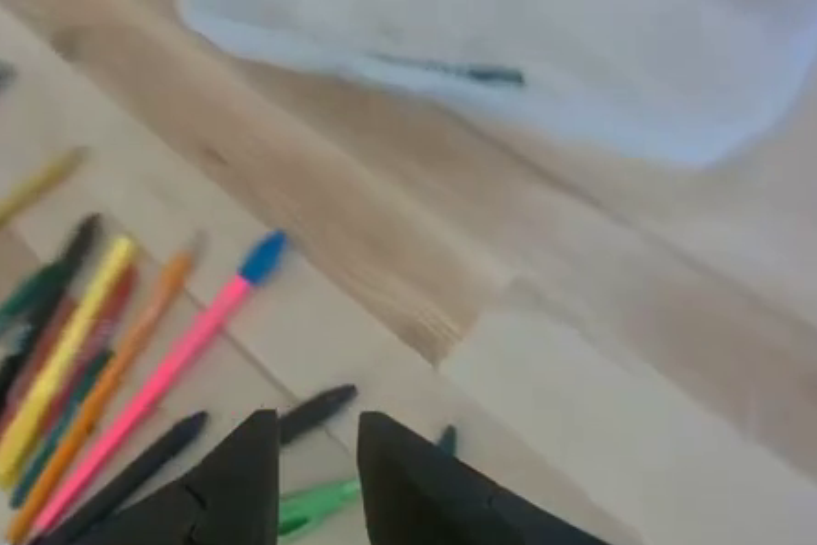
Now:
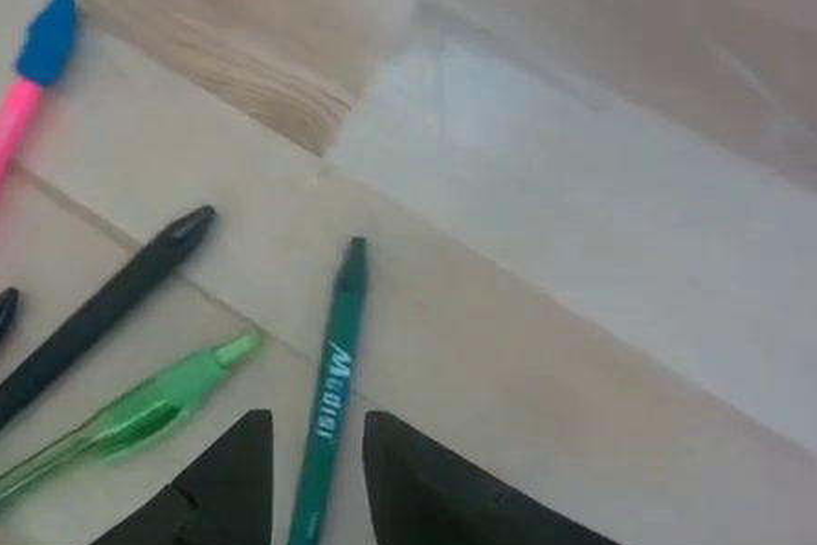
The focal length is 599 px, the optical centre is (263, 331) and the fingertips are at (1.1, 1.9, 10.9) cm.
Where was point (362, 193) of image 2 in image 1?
[459, 395]
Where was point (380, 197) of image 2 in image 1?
[472, 400]
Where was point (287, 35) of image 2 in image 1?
[424, 283]
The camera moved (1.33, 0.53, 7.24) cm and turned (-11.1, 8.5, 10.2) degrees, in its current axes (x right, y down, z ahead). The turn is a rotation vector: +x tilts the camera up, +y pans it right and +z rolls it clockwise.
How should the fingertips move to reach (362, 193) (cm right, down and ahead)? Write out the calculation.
Same point in image 1: (459, 395)
Lens distortion: small
With the camera's turn undone = (459, 395) rotated by (11.1, -8.5, -10.2) degrees = (363, 252)
Disparity in y = 252 − 193 = 59 px
Pixels from centre = 252 − 331 = -79 px
Depth = (focal length × move down − pixels from centre × move ahead) ÷ disparity = (599 × 0.53 − (-79) × 7.24) ÷ 59 = (317.47 − (-571.96)) ÷ 59 = 889.43 ÷ 59 = 15.1 cm
Right of the camera = (x − centre x) × depth ÷ focal length = (362 − 263) × 15.1 ÷ 599 = 2.5 cm
Down from the camera = (y − centre y) × depth ÷ focal length = (193 − 331) × 15.1 ÷ 599 = -3.5 cm
From the fingertips = (right, down, depth) − fingertips = (2.5, -3.5, 15.1) − (1.1, 1.9, 10.9) = (1.4, -5.4, 4.2) cm
Between the fingers? no
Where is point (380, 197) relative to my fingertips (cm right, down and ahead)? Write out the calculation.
Same point in image 1: (472, 400)
Lens distortion: small
With the camera's turn undone = (472, 400) rotated by (11.1, -8.5, -10.2) degrees = (375, 255)
Disparity in y = 255 − 197 = 58 px
Pixels from centre = 255 − 331 = -76 px
Depth = (focal length × move down − pixels from centre × move ahead) ÷ disparity = (599 × 0.53 − (-76) × 7.24) ÷ 58 = (317.47 − (-550.24)) ÷ 58 = 867.71 ÷ 58 = 15.0 cm
Right of the camera = (x − centre x) × depth ÷ focal length = (380 − 263) × 15.0 ÷ 599 = 2.9 cm
Down from the camera = (y − centre y) × depth ÷ focal length = (197 − 331) × 15.0 ÷ 599 = -3.4 cm
From the fingertips = (right, down, depth) − fingertips = (2.9, -3.4, 15.0) − (1.1, 1.9, 10.9) = (1.8, -5.3, 4.1) cm
Between the fingers? no
